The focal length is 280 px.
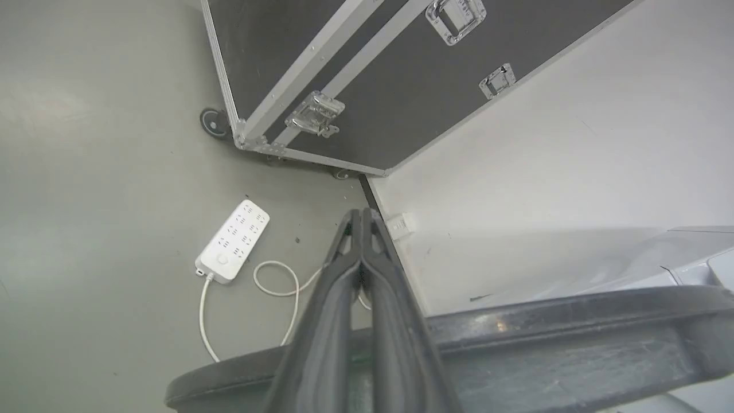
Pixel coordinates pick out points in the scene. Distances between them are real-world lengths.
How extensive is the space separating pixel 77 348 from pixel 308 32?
2.592 ft

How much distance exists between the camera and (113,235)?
0.579 metres

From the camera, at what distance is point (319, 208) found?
44.19 inches

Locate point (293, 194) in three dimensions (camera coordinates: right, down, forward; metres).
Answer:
(-0.267, -0.021, 1.055)

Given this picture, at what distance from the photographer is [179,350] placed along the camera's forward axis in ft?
1.810

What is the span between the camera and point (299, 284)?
851 millimetres

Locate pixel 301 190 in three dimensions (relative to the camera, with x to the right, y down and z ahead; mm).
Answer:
(-248, -41, 1105)

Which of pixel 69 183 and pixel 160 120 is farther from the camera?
pixel 160 120

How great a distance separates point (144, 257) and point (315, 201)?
23.91 inches

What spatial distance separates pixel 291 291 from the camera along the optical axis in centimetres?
81.6

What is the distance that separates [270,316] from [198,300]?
0.604 feet

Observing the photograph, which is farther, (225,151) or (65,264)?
(225,151)

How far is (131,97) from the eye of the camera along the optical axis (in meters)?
0.789

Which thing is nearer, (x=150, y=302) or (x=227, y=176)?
(x=150, y=302)

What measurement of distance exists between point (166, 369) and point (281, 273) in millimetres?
351

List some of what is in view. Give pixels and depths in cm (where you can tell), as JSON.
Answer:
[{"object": "black metal-edged flight case", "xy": [372, 75]}, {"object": "white power strip", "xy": [232, 240], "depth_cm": 74.1}]

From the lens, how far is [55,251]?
49.4 centimetres

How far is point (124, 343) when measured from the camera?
497mm
